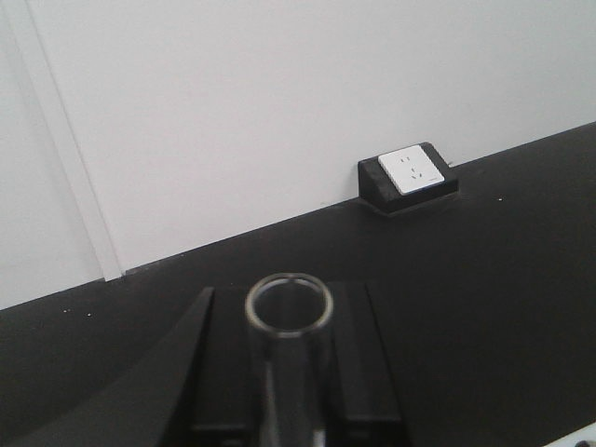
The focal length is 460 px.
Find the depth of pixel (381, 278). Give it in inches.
23.9

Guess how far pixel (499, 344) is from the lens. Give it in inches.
18.9

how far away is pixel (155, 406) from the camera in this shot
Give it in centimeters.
7.2

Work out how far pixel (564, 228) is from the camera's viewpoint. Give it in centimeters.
65.3

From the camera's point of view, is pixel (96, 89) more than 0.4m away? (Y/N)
Y

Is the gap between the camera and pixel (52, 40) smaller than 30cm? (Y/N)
N

